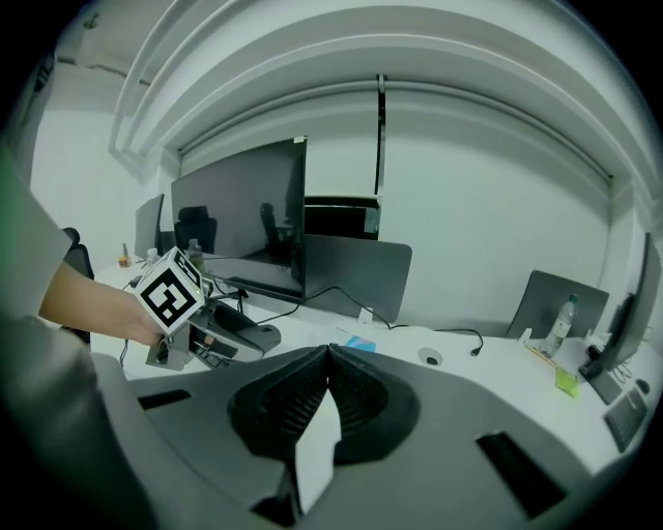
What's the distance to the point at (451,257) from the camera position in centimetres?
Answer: 57
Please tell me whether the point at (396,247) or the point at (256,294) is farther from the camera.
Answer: point at (256,294)
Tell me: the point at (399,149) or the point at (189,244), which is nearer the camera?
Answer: point at (189,244)
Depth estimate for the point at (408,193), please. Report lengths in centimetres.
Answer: 57
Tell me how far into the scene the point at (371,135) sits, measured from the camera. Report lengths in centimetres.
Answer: 55
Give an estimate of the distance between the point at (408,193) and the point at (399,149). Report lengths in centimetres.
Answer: 19
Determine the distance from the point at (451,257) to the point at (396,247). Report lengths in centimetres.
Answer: 39
